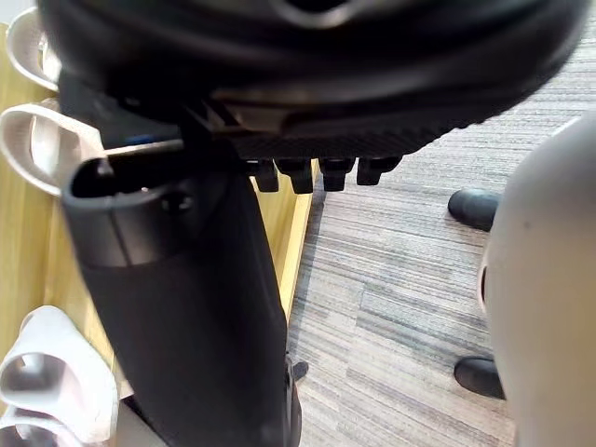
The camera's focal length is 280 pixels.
**Question:** Please report the distance between the lens and the point at (572, 64).
(A) 744 millimeters (B) 442 millimeters
**Answer:** (B) 442 millimeters

**Question:** Is the point at (388, 355) nearer to the camera than the point at (20, 36), or the other way round?
(A) the point at (20, 36) (B) the point at (388, 355)
**Answer:** (A) the point at (20, 36)

**Question:** Tell me how much more distant the point at (421, 415) is than the point at (264, 414).
(A) 248 millimeters (B) 473 millimeters
**Answer:** (B) 473 millimeters

**Question:** what is distance of the point at (196, 219) to the camera
(A) 48 millimeters (B) 73 millimeters (C) 32 millimeters
**Answer:** (A) 48 millimeters

**Question:** The point at (196, 219) to the point at (421, 415), how far?
(A) 379 millimeters (B) 655 millimeters (C) 219 millimeters (D) 1134 millimeters
**Answer:** (B) 655 millimeters

